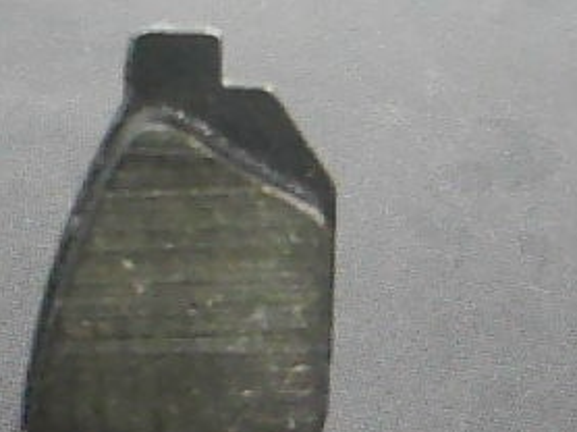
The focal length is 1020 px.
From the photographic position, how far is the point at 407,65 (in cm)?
58.0

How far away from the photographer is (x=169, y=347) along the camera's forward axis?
11.1 cm

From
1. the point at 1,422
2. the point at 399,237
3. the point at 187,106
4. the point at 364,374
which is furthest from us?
the point at 399,237

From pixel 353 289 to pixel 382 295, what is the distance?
0.01 m

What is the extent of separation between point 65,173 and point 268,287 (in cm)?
40.0

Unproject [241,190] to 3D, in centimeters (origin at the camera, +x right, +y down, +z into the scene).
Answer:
(-0.5, -0.3, 11.1)

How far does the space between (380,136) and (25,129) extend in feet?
0.60

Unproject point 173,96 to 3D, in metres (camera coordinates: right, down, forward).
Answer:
(-0.012, -0.013, 0.111)

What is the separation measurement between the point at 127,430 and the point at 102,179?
0.092 feet

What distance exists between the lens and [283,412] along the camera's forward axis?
4.54 inches

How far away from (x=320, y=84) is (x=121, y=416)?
0.46m

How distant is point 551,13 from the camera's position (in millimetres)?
626

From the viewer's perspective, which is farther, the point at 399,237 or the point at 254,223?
the point at 399,237

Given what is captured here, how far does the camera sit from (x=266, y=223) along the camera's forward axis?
0.11 meters

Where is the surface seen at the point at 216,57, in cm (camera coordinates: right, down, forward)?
(-0.8, -1.8, 11.5)

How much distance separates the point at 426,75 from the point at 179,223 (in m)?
0.48

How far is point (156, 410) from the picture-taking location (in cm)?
11.2

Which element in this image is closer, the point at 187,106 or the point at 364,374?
the point at 187,106

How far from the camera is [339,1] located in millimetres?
637

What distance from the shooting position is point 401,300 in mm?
438

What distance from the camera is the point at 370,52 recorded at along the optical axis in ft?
1.94

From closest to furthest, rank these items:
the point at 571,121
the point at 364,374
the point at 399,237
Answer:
the point at 364,374
the point at 399,237
the point at 571,121

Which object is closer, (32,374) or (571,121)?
(32,374)
